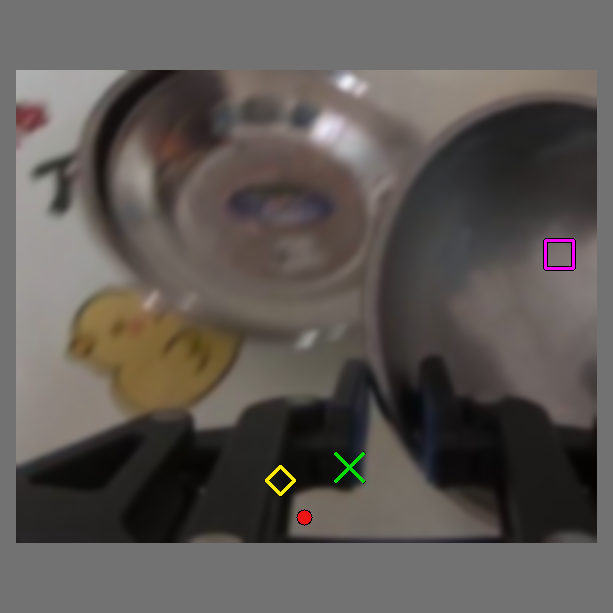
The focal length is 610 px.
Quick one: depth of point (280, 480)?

Roughly 84 mm

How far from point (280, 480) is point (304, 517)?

Roughly 160 mm

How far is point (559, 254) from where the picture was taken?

Roughly 181 mm

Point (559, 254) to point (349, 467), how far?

Roughly 116 mm

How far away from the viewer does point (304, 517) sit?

Roughly 233 mm

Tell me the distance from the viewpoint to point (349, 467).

Roughly 102 mm

